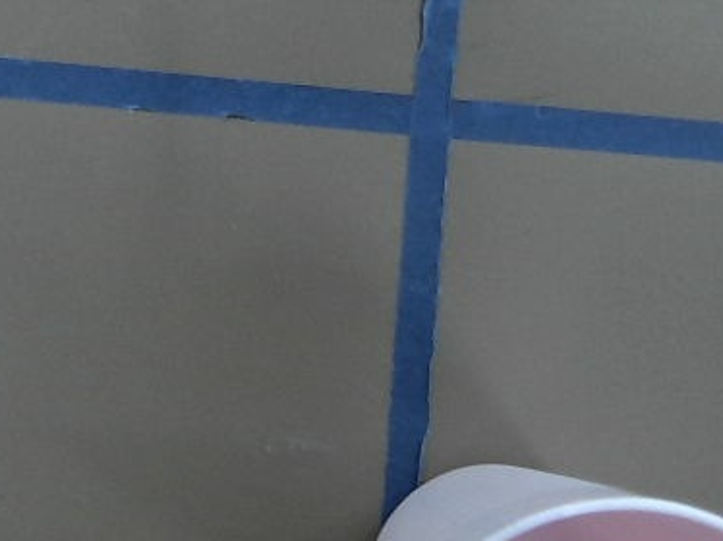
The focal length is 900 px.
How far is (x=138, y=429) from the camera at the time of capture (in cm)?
21.0

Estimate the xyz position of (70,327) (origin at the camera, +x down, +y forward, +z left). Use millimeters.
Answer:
(13, 209, 68)

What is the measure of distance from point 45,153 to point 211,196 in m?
0.041

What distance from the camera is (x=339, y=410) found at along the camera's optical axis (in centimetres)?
21.4

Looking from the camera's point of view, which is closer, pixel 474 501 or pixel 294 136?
pixel 474 501

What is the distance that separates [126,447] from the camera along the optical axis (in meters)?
0.209

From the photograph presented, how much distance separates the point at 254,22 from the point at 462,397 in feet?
0.338

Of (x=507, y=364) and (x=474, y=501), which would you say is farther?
(x=507, y=364)

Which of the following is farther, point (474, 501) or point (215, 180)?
point (215, 180)

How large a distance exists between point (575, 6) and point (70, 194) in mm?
131

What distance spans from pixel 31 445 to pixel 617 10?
175 millimetres

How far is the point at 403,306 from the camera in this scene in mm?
216

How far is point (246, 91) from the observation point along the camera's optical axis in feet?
0.701

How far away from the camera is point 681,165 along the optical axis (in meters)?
0.223

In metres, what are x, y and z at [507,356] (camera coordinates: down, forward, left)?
(0.021, 0.218, -0.035)

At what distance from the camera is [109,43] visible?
21.1 cm

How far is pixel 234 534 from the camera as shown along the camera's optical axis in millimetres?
211

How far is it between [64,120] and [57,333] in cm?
5.0

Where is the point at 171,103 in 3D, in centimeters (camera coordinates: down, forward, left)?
(-4.0, 21.2, 4.6)

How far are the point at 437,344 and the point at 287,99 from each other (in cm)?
6.9

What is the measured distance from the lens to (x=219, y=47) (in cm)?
21.3
